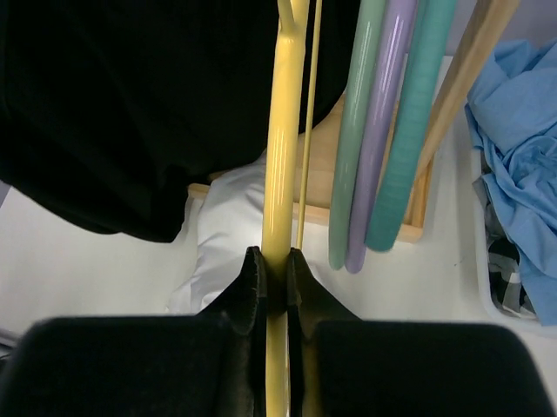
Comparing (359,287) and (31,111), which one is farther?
(359,287)

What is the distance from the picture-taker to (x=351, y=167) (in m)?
0.17

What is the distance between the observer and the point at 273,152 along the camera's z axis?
127 millimetres

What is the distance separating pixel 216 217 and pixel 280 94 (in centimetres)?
45.9

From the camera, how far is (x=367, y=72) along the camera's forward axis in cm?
15.0

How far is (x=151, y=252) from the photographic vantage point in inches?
25.31

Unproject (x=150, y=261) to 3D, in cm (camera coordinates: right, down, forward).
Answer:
(-24.7, 9.2, 63.7)

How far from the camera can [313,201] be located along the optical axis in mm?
610

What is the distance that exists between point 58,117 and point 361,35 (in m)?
0.25

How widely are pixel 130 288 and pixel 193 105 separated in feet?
1.33

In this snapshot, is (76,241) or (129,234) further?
(76,241)

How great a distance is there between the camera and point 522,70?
45.8cm

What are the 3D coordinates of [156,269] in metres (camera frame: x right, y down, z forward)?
(-0.233, 0.107, 0.630)

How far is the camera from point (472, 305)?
1.708 feet

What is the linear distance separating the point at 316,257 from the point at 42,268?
54.8 cm

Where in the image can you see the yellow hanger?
(280, 130)

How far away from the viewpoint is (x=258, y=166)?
605 millimetres

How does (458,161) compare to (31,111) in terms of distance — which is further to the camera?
(458,161)
